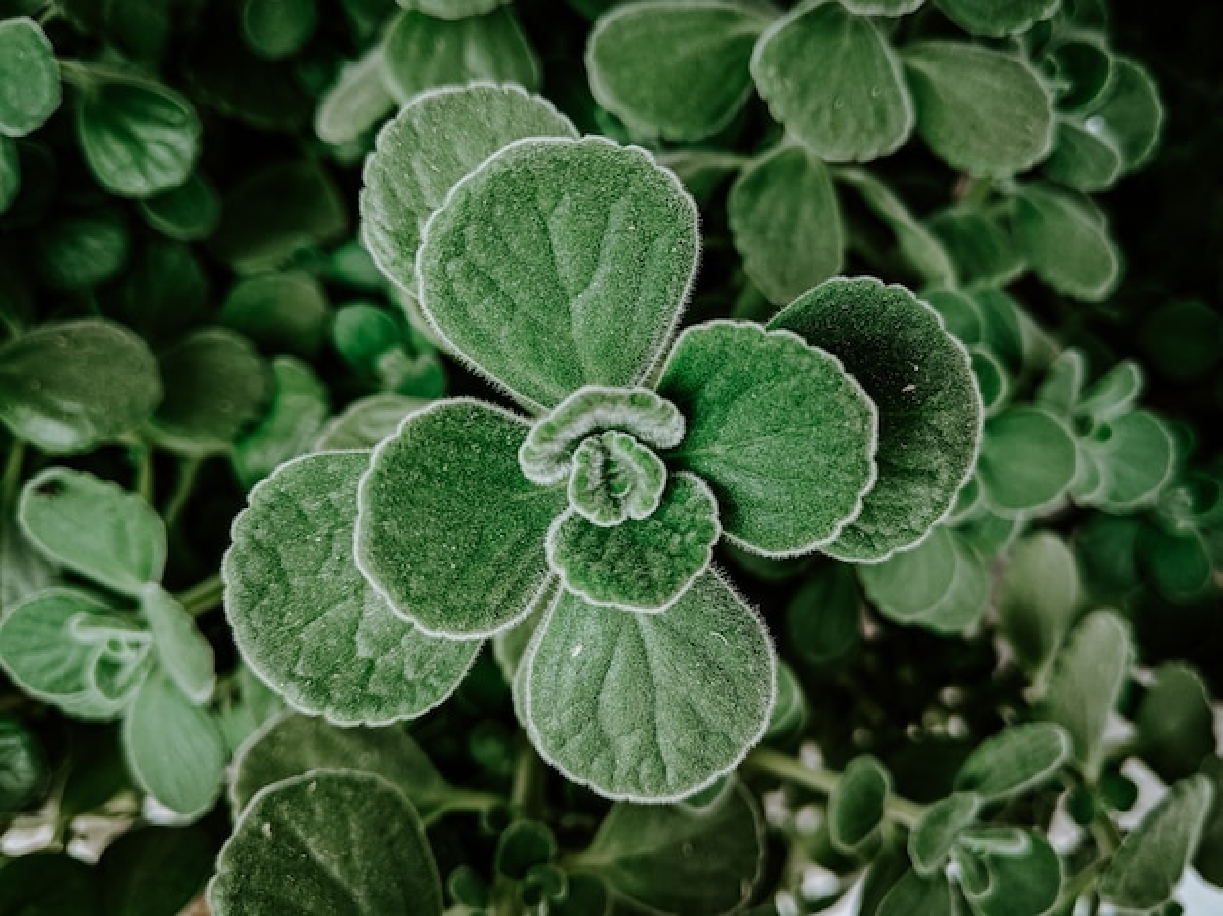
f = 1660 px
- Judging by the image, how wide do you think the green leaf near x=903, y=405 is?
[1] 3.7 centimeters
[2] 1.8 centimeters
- [1]
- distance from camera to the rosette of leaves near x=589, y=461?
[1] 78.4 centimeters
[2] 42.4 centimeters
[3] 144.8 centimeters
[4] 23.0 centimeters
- [4]
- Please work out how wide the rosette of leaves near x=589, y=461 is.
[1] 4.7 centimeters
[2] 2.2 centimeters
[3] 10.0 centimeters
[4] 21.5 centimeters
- [3]
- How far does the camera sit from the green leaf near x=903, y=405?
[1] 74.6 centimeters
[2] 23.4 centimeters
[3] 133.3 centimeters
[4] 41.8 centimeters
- [2]
